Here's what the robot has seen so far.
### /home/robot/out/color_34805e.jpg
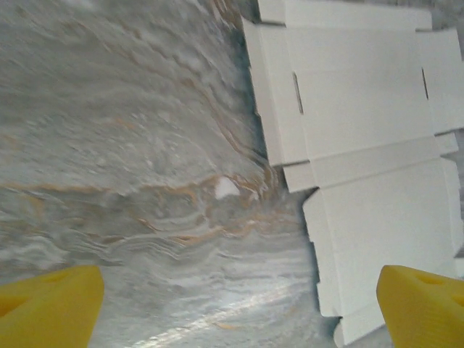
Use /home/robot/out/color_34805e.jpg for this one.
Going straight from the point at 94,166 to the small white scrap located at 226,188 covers 101 millimetres.
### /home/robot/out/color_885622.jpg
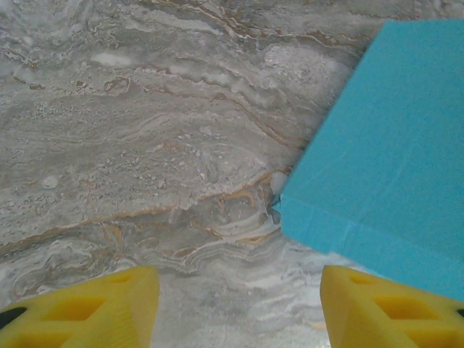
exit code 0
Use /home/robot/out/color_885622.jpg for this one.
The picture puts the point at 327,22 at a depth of 282 millimetres.
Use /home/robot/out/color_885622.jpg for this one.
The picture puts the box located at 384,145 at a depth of 192 millimetres.
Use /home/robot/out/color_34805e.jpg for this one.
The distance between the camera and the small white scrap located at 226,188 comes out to 238 millimetres.
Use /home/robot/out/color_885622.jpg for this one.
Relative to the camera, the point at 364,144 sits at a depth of 197 millimetres.
